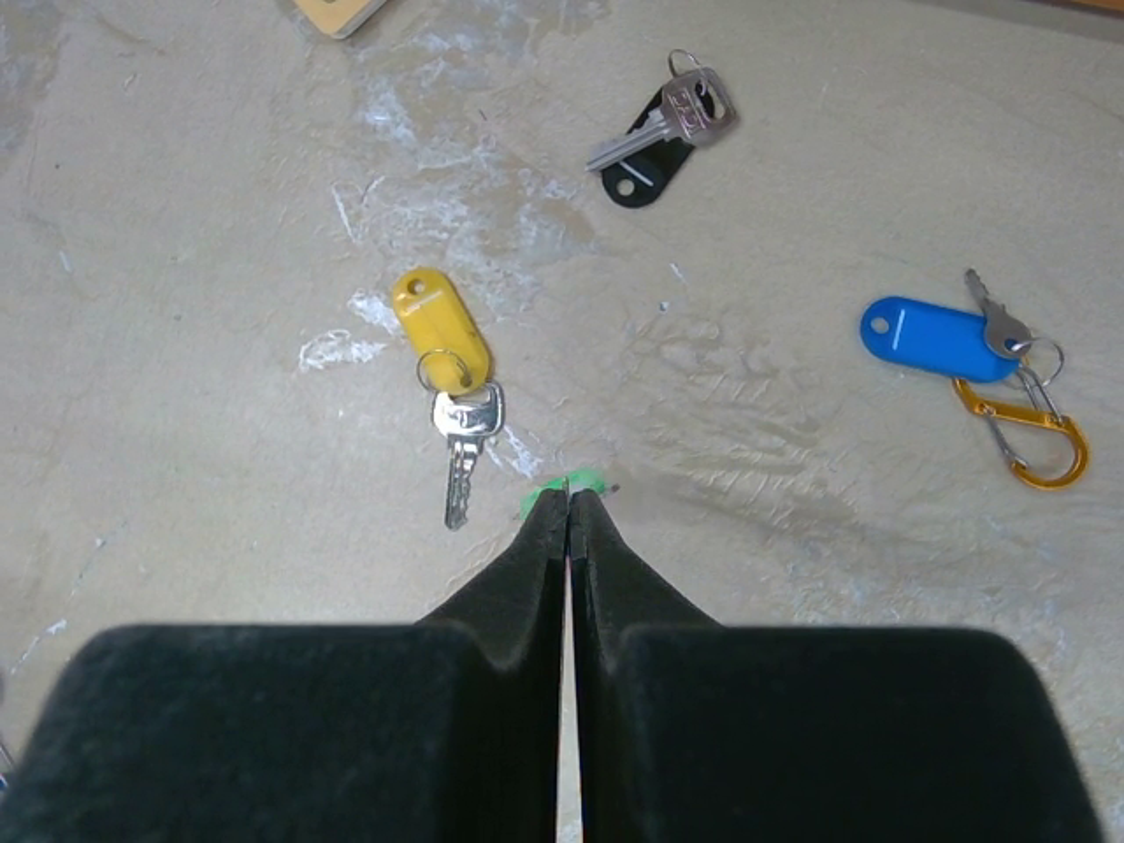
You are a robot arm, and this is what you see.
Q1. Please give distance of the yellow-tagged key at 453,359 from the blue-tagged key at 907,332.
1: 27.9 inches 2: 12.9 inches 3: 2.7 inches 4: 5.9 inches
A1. 4

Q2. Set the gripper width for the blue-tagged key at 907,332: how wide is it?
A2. 0.8 inches

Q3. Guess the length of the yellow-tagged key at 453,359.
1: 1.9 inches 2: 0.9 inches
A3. 1

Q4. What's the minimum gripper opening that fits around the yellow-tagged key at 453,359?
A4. 0.9 inches

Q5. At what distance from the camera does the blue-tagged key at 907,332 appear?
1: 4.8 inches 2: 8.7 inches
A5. 2

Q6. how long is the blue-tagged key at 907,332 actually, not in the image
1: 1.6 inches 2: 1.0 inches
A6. 1

